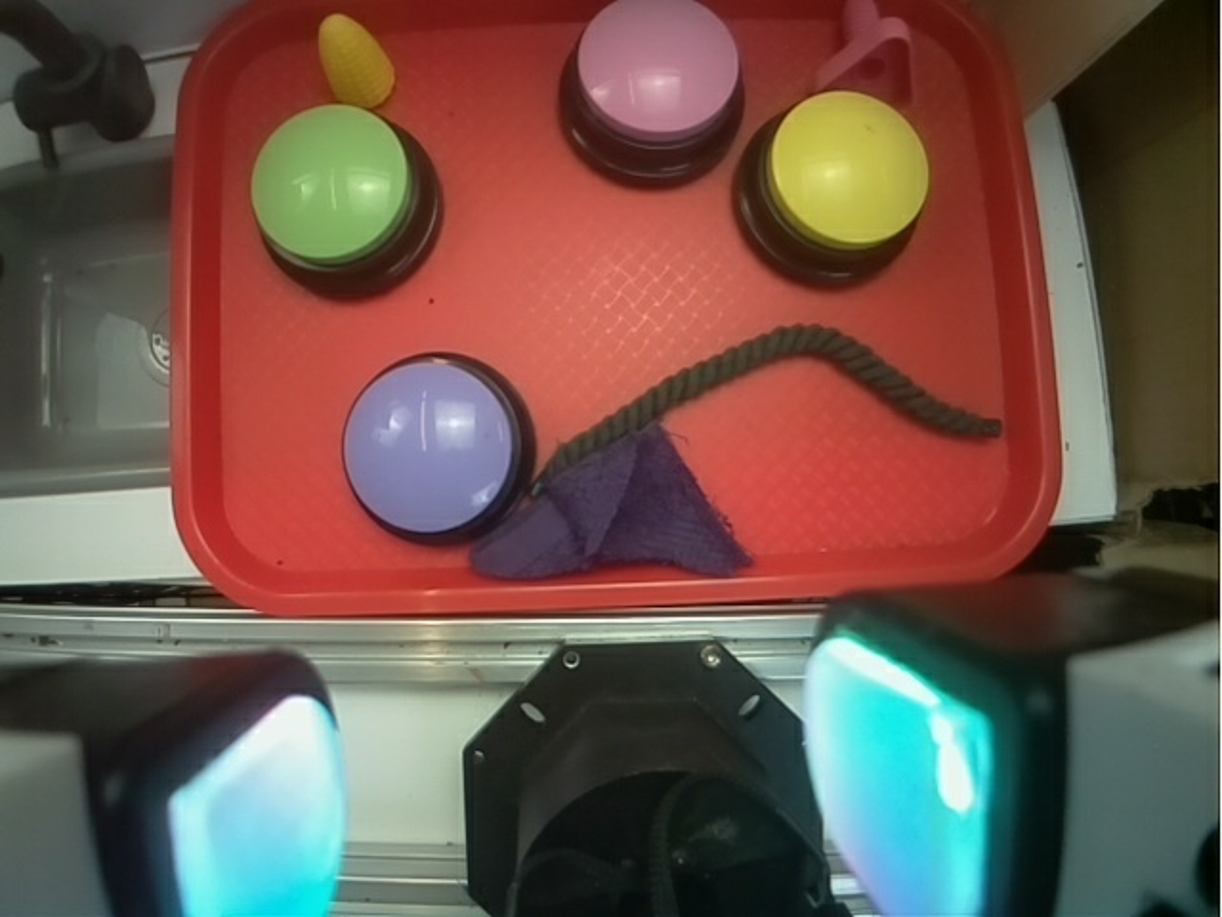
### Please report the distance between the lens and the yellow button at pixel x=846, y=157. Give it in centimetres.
Approximately 27.2 cm.

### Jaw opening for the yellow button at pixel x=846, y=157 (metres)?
Approximately 0.073 m.

